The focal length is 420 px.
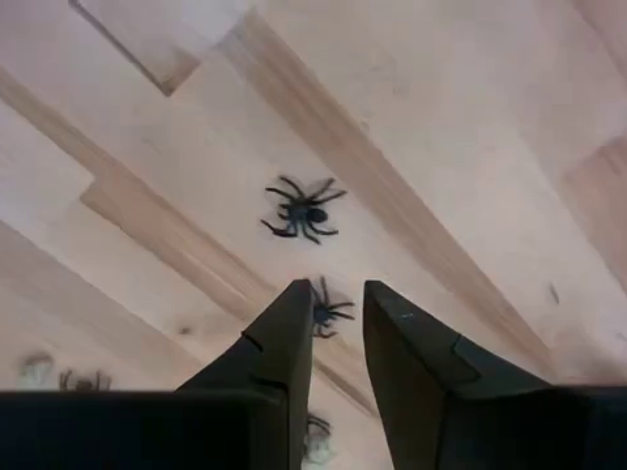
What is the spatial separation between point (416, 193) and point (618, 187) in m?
0.085

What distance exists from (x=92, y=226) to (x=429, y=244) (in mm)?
141

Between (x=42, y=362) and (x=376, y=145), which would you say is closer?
(x=376, y=145)

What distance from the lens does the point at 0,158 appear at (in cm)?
15.7

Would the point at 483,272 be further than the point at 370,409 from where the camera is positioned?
No

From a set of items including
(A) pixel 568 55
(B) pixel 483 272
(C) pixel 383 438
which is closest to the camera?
(A) pixel 568 55

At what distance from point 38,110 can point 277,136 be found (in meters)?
0.087

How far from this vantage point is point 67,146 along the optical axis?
15.7cm

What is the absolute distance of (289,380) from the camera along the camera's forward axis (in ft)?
0.203

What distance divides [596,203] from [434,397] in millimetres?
158

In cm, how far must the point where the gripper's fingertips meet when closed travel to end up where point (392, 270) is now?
8.5

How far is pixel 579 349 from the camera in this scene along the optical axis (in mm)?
218

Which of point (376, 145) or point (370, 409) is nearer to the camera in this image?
point (376, 145)

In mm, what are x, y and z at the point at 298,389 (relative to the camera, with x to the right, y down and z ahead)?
(-3, 26, 72)

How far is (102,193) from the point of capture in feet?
0.544

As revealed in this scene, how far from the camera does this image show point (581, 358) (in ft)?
0.725

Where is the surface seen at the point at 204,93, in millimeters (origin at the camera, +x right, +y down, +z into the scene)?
(-39, -51, 151)

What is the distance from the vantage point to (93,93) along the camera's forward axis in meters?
0.148

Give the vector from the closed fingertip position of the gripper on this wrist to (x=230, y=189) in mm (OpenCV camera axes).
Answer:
(-41, -35, 59)

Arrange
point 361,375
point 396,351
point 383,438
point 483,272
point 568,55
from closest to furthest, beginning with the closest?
1. point 396,351
2. point 568,55
3. point 483,272
4. point 361,375
5. point 383,438

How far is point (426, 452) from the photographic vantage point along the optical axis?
0.068 metres

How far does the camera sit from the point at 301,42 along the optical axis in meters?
0.145

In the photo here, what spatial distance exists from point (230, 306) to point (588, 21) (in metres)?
0.177

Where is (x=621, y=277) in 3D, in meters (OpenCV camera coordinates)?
(0.143, 0.020, 0.198)

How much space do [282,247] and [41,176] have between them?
0.098m

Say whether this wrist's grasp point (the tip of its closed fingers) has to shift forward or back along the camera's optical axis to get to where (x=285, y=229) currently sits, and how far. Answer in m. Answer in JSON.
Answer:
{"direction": "forward", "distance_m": 0.068}

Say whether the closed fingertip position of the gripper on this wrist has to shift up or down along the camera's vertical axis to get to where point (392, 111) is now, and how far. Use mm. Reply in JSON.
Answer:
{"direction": "up", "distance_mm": 63}
